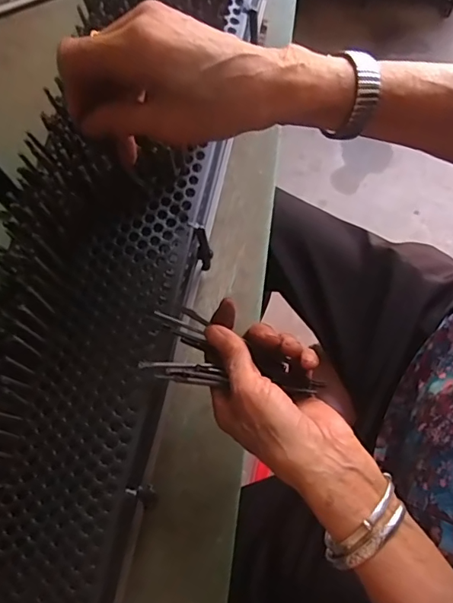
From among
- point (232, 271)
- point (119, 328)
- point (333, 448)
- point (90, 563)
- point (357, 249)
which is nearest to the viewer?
point (333, 448)

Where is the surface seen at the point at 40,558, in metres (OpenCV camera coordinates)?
(-0.126, 0.175, 0.312)

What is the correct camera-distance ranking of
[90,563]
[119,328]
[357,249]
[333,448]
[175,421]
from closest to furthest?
[333,448]
[90,563]
[119,328]
[175,421]
[357,249]

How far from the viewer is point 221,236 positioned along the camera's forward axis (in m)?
0.484

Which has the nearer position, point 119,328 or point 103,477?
point 103,477

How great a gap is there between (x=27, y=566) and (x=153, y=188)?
0.292 metres

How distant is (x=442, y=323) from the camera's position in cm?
46.2

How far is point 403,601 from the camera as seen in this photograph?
256mm

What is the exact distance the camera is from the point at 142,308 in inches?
14.37

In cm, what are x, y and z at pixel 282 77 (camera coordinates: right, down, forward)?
(3.2, -12.6, 28.5)

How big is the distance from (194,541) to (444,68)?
0.397 m

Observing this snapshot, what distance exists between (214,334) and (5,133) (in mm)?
360

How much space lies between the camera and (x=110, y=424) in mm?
339

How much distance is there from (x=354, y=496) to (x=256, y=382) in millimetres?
90

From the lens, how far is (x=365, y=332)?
1.674 ft

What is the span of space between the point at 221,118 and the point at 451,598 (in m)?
0.313

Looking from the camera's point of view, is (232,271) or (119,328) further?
(232,271)

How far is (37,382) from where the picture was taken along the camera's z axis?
0.358 meters

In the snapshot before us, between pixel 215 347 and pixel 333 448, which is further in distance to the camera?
pixel 215 347

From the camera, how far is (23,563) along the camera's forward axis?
1.018ft

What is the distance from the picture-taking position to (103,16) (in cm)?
41.7

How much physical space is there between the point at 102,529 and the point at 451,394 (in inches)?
11.50

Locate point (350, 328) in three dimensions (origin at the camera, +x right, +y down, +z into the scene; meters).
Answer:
(0.137, 0.032, 0.519)
